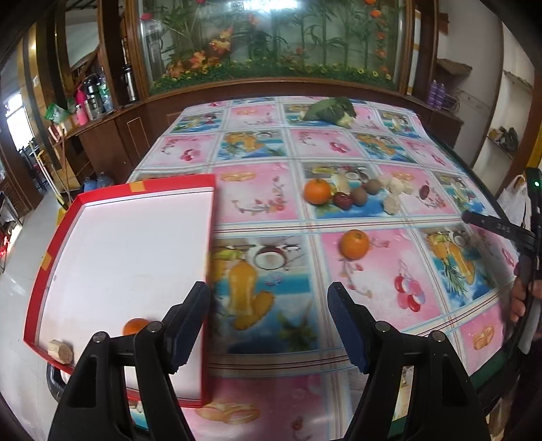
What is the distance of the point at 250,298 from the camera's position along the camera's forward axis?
18.9cm

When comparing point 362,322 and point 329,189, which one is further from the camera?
point 329,189

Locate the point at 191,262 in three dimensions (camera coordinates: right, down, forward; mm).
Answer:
(-82, 35, 210)

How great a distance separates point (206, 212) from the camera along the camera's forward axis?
0.257 metres

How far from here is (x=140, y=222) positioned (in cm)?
24.3

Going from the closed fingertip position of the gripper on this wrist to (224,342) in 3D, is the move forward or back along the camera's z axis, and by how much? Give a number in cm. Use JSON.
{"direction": "forward", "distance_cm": 3.0}

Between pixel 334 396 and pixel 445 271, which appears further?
pixel 445 271

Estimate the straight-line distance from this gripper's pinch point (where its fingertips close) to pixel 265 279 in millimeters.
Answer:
73

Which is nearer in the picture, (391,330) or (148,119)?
(391,330)

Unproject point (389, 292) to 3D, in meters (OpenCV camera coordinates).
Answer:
(0.124, 0.065, 0.184)

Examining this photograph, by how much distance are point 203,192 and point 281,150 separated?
0.169 m

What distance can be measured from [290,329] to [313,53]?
1479 mm

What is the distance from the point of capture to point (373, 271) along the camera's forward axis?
0.201 meters

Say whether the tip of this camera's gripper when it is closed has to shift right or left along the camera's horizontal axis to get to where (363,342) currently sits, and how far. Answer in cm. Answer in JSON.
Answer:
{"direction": "right", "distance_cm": 3.6}

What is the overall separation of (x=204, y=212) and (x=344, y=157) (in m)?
0.261

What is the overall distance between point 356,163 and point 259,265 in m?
0.257

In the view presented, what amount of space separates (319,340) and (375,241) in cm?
13.5

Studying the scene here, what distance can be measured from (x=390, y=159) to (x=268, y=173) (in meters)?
0.256

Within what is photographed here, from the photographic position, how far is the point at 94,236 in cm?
22.3

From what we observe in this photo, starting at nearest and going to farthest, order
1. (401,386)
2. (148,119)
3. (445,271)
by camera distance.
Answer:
(401,386)
(445,271)
(148,119)

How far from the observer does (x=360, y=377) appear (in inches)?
5.20

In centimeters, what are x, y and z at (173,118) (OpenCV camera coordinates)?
(-64.9, -75.3, 116.8)

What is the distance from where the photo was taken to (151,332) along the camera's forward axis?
66mm

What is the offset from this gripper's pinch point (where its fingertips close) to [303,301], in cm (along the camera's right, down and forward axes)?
(3.2, 3.2, 5.5)

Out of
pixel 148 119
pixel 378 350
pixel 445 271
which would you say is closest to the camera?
pixel 378 350

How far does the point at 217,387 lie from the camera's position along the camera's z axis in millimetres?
133

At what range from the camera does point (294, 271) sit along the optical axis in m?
0.207
